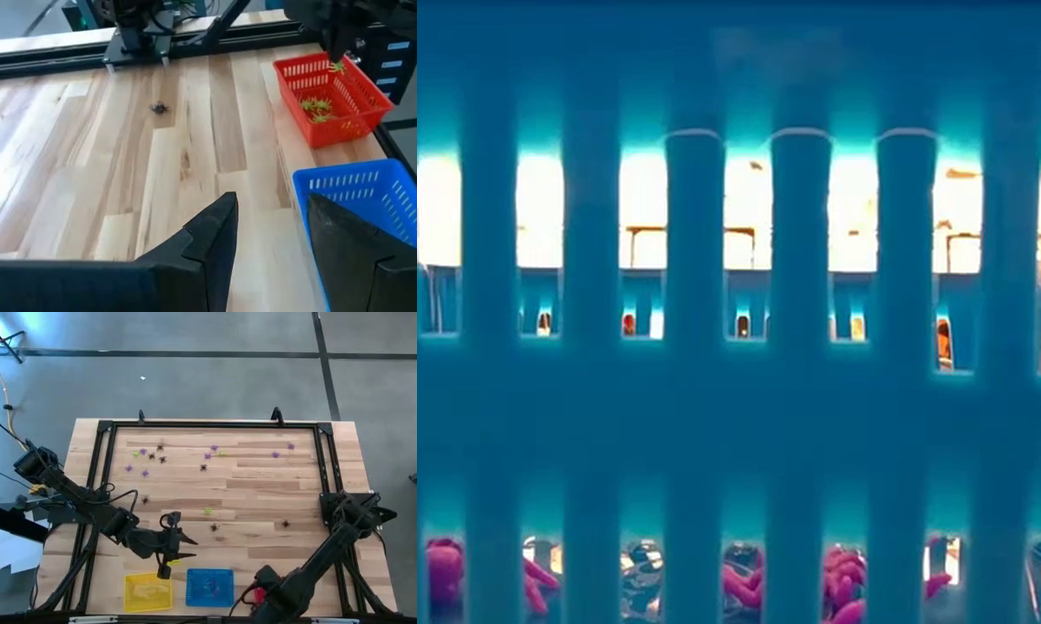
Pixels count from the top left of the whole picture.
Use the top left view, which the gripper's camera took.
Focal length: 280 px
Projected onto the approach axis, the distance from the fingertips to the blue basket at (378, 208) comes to eighteen centimetres.
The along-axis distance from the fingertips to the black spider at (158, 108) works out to thirty-six centimetres.
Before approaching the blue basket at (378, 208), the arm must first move thirteen centimetres right and eleven centimetres down.
